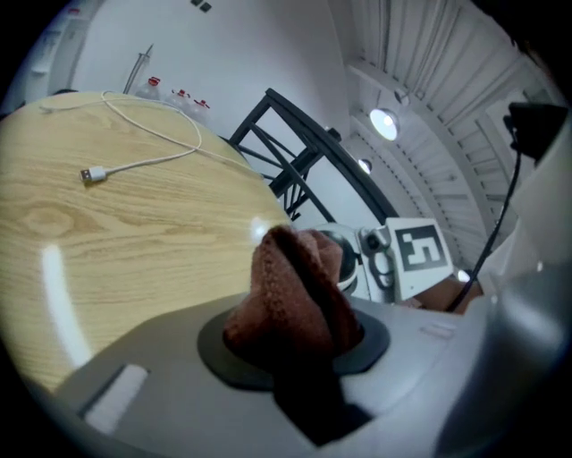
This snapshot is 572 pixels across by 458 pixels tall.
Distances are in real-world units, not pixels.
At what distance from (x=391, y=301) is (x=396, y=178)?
4643 millimetres

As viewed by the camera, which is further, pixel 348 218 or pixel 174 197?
pixel 348 218

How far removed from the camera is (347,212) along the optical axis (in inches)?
137.46

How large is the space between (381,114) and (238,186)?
2129 millimetres

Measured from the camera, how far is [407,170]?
9.064ft

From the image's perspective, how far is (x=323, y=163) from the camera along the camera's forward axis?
11.629 feet

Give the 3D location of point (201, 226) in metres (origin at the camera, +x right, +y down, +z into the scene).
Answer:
(-0.101, 0.004, 0.145)

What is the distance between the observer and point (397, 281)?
113 mm

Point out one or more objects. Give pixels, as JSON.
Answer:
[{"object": "white USB cable", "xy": [97, 173]}, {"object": "bunched cloth", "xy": [295, 291]}]

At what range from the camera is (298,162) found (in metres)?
1.338

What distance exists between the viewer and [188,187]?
0.520ft

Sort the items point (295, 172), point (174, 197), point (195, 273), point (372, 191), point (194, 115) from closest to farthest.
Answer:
1. point (195, 273)
2. point (174, 197)
3. point (372, 191)
4. point (295, 172)
5. point (194, 115)

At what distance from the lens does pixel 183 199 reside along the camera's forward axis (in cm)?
14.4

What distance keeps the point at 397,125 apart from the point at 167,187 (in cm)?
220.9

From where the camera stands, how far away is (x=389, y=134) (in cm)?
141.8

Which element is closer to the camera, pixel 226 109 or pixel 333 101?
pixel 226 109

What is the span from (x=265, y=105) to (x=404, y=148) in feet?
12.315

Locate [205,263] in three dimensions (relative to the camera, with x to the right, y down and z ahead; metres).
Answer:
(-0.084, 0.041, 0.123)
